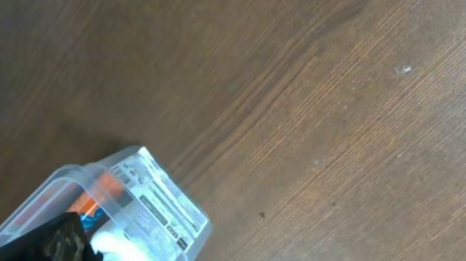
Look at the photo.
### how much further forward from the jaw tips to the container @ x=141, y=200
About 19.3 cm.

### sideways move needed to align with the container @ x=141, y=200?
Left by 11.7 cm.

